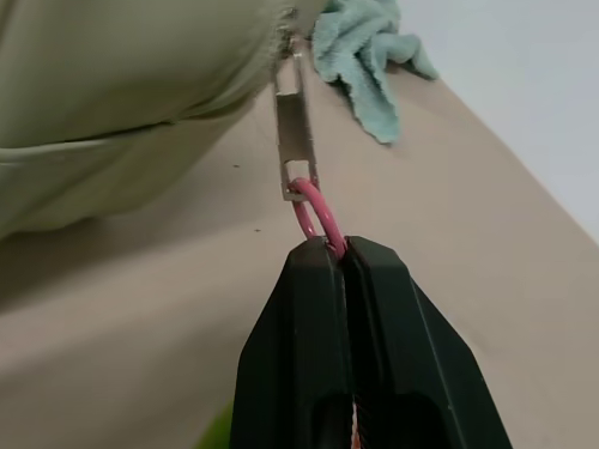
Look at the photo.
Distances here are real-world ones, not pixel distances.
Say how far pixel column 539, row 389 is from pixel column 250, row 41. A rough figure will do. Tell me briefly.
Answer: Straight-line distance, pixel column 539, row 389 to pixel column 250, row 41: 12in.
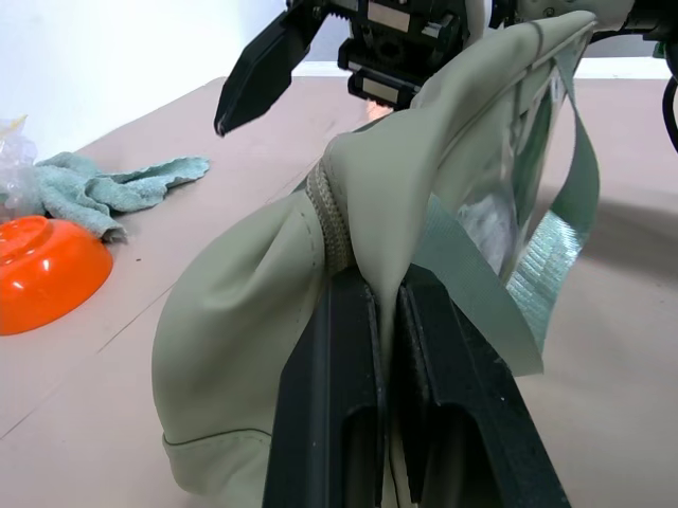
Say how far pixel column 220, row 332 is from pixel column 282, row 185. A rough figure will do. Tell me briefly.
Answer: Straight-line distance, pixel column 220, row 332 to pixel column 282, row 185: 13in.
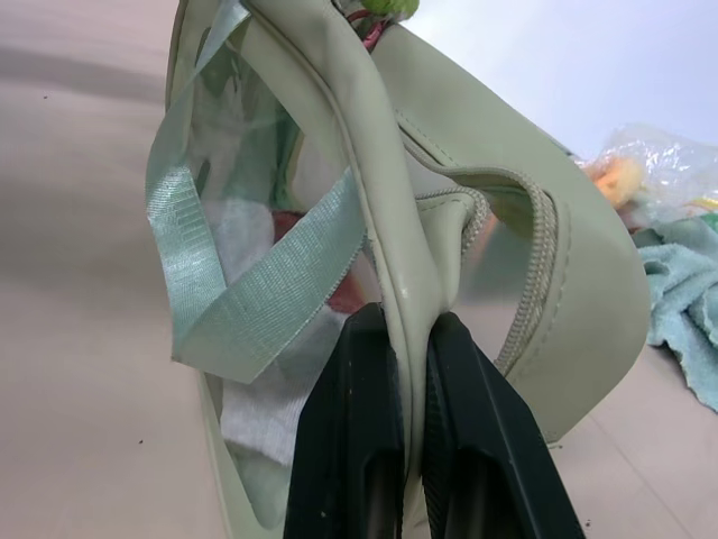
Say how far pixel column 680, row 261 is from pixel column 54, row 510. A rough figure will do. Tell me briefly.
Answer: Straight-line distance, pixel column 680, row 261 to pixel column 54, row 510: 19in.
